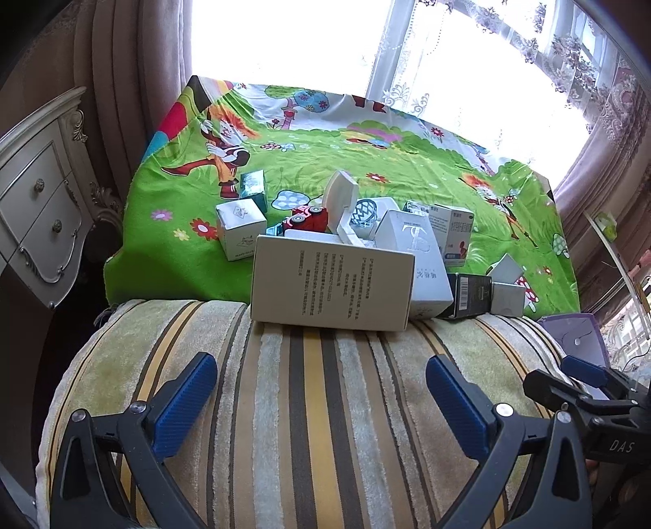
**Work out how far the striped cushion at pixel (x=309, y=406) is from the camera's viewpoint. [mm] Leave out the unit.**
106

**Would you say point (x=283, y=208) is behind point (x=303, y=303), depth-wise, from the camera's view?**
yes

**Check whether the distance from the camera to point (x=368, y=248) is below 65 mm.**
no

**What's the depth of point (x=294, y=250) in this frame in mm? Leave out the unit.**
140

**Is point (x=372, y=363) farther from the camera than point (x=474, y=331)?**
no

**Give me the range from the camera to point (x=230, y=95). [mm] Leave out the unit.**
403

